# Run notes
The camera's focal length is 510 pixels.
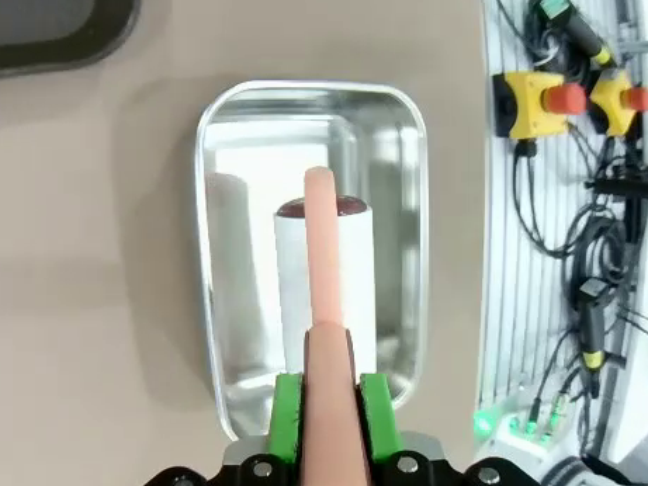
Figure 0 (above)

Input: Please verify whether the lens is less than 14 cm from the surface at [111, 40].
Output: nope
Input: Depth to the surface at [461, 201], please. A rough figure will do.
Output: about 38 cm
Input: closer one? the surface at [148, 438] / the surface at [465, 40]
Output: the surface at [148, 438]
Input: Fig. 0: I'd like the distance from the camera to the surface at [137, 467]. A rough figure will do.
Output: about 27 cm
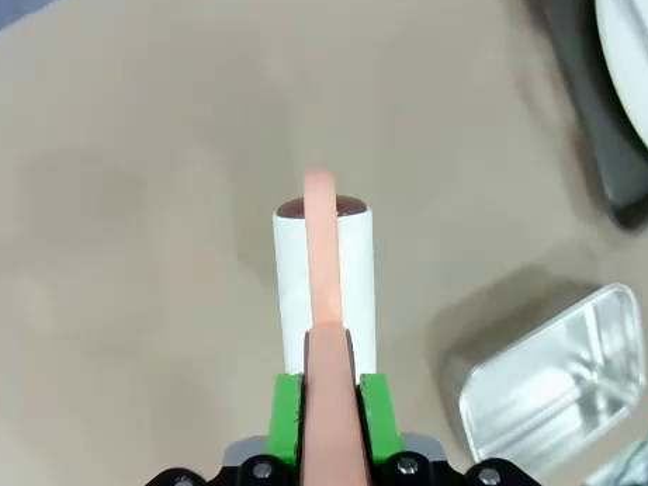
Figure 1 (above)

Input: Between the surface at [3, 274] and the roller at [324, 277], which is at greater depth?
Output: the surface at [3, 274]
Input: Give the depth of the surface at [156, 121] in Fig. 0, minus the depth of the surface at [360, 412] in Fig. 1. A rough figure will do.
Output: 12 cm
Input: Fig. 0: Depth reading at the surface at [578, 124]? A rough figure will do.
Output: about 69 cm
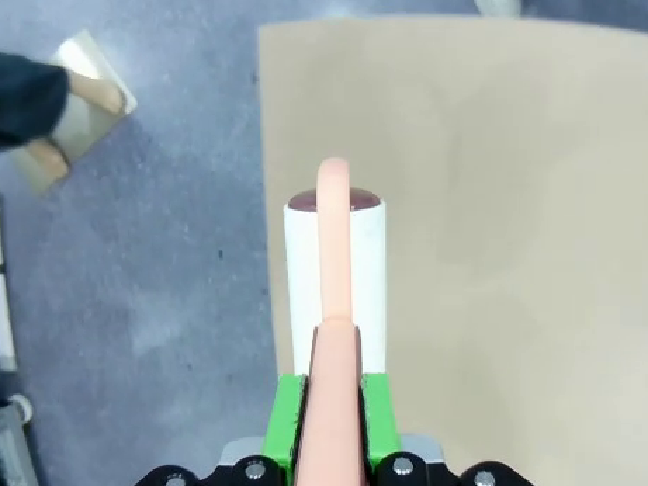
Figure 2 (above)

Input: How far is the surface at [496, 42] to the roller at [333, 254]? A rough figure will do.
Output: about 26 cm
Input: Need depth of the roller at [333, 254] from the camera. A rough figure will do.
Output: about 18 cm
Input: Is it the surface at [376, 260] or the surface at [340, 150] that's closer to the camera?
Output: the surface at [376, 260]
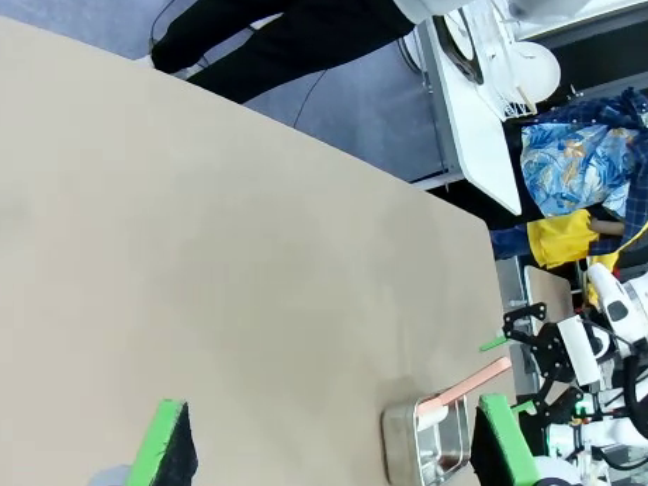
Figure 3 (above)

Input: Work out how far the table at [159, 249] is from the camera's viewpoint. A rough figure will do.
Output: about 42 cm
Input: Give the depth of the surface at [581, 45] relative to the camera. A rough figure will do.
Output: about 394 cm
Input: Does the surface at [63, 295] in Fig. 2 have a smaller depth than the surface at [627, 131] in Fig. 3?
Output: yep
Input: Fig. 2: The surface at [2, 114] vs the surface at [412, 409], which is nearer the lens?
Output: the surface at [412, 409]
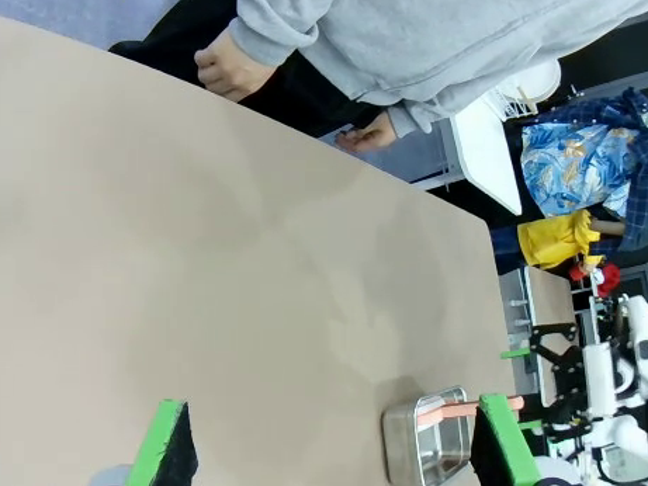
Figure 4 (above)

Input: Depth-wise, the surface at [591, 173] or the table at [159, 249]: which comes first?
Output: the table at [159, 249]
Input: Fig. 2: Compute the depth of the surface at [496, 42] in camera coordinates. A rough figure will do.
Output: about 35 cm
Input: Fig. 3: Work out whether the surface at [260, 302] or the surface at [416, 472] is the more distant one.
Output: the surface at [416, 472]
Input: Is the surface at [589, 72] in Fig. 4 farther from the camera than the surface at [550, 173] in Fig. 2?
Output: yep
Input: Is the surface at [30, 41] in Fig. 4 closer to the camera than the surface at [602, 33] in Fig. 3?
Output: yep
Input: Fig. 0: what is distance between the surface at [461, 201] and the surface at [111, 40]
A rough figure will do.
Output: about 27 cm
